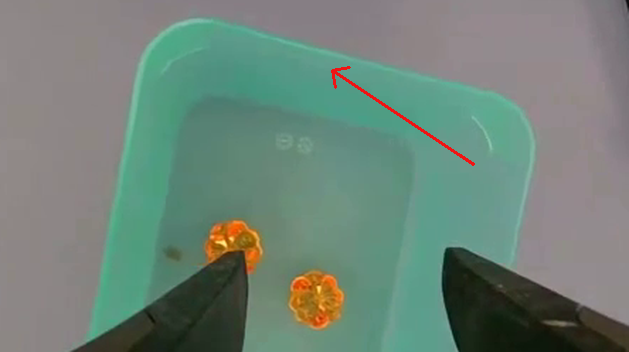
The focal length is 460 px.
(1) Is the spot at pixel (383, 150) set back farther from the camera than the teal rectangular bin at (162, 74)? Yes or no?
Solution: yes
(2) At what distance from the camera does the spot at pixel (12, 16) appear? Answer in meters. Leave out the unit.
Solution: 0.175
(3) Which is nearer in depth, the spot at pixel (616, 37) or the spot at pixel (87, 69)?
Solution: spot at pixel (87, 69)
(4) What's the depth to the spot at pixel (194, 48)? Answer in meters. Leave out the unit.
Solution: 0.143
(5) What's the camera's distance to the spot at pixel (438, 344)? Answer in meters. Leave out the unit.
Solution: 0.201
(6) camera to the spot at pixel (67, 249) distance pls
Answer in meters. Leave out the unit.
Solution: 0.177
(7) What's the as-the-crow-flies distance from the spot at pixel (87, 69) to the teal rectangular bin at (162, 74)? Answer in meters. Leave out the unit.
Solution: 0.060
